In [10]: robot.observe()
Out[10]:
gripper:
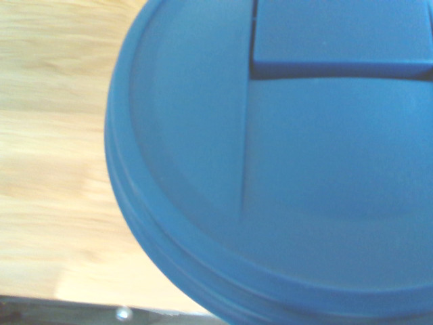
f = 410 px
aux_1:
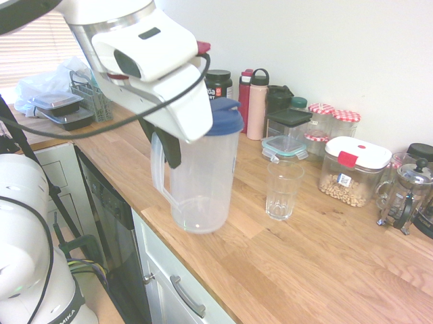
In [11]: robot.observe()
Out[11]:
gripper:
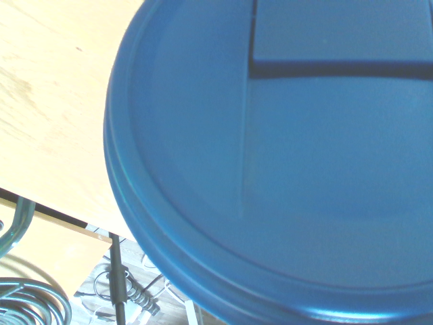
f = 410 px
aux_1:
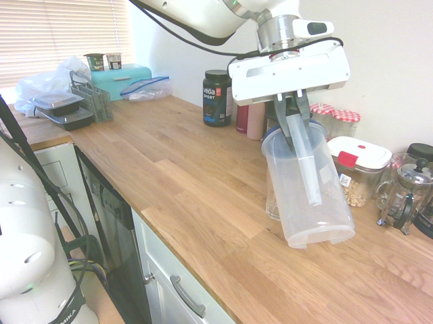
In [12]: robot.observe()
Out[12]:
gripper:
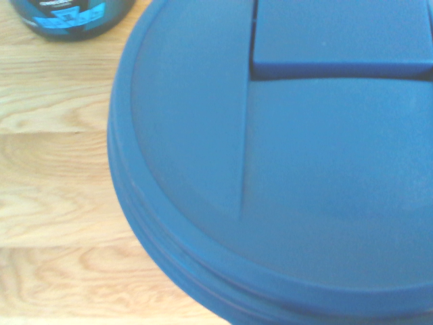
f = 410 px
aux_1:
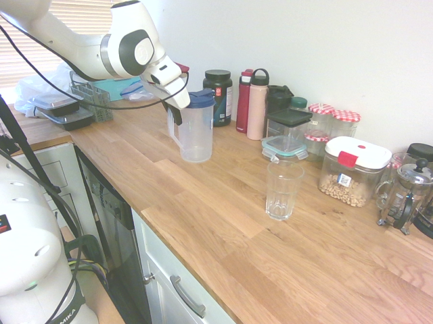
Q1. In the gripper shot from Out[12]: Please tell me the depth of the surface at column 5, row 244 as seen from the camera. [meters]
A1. about 0.312 m

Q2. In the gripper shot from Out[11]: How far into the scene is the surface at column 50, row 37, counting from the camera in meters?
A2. about 0.314 m

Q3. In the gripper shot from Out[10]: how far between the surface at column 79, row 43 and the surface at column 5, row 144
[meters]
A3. about 0.148 m

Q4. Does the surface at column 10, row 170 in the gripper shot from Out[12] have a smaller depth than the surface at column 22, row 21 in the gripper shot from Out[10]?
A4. yes

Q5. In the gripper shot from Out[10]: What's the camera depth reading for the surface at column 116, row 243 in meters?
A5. about 0.412 m

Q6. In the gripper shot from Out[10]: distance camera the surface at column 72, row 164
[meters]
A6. about 0.444 m

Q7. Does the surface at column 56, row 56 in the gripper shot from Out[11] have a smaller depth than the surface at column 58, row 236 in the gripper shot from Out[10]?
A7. yes

